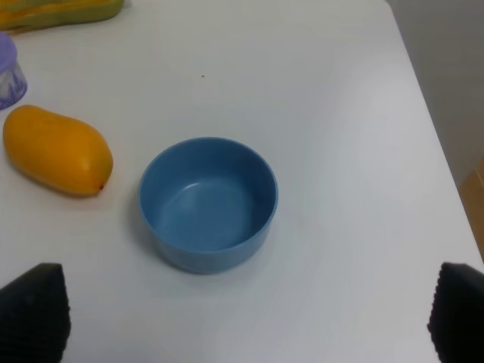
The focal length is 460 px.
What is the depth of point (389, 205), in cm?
45.1
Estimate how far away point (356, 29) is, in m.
0.62
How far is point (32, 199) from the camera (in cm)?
43.1
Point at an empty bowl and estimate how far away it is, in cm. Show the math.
Location: (208, 203)
Opposite edges: (185, 141), (237, 264)
Span in pixels = √((237 − 185)² + (264 − 141)²) = 134 px
Physical span ≈ 11.7 cm
Distance from the camera = focal length × physical span / span in pixels = 460 × 11.7 / 134 = 40.2 cm
